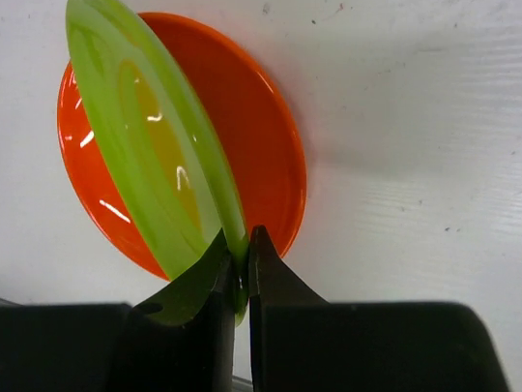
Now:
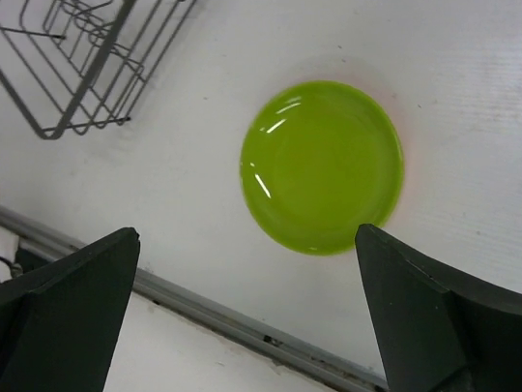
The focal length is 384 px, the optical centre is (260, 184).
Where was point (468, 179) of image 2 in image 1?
[416, 150]
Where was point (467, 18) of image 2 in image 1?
out of view
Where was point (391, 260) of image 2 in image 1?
on the gripper
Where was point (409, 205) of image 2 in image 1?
[329, 202]
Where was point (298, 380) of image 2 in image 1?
out of view
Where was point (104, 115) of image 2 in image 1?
out of view
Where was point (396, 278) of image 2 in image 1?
on the gripper
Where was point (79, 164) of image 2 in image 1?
out of view
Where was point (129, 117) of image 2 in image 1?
out of view
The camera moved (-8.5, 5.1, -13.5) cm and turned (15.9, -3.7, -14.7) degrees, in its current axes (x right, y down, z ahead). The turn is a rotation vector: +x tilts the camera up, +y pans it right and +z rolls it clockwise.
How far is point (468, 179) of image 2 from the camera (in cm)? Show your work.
Match in image 1: (416, 150)
Lens distortion: small
Without the rotation = (416, 150) rotated by (-15.9, 3.7, 14.7) degrees = (440, 304)
Shift in y = 304 - 179 = 125 px
Pixels from centre = 304 - 184 = 120 px
Depth = (focal length * move down - pixels from centre * move ahead) / shift = (384 * 5.1 - 120 * (-13.5)) / 125 = (1958.4 - (-1620)) / 125 = 3578.4 / 125 = 28.6 cm
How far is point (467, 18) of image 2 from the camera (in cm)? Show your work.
Match in image 1: out of view, so can't triangulate
Depth ~ 28.2 cm
